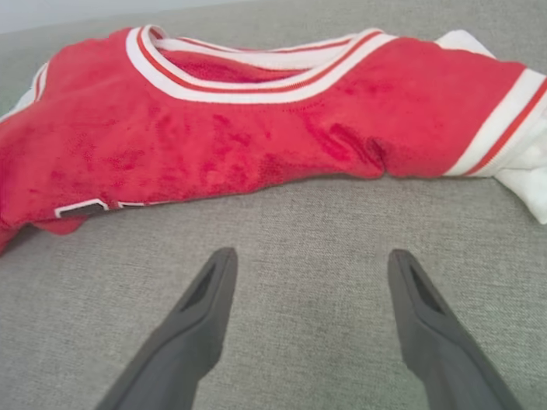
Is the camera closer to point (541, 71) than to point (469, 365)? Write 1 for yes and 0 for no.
0
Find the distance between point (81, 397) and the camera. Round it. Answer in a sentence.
Looking through the camera, point (81, 397) is about 19 centimetres away.
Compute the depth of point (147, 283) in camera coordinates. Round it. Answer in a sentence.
Relative to the camera, point (147, 283) sits at a depth of 21 centimetres.
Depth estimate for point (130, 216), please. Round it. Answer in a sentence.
The picture puts point (130, 216) at a depth of 23 centimetres.
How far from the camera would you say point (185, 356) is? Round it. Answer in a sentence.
The distance between the camera and point (185, 356) comes out to 8 centimetres.
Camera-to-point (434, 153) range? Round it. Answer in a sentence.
Along the camera's viewing axis, point (434, 153) is 16 centimetres out.
